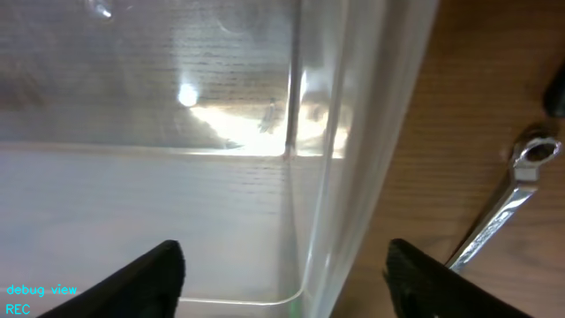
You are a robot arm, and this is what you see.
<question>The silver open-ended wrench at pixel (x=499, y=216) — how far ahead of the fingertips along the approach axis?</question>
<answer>77 millimetres.</answer>
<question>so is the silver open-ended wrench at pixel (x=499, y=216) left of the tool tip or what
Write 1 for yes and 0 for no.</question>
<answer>0</answer>
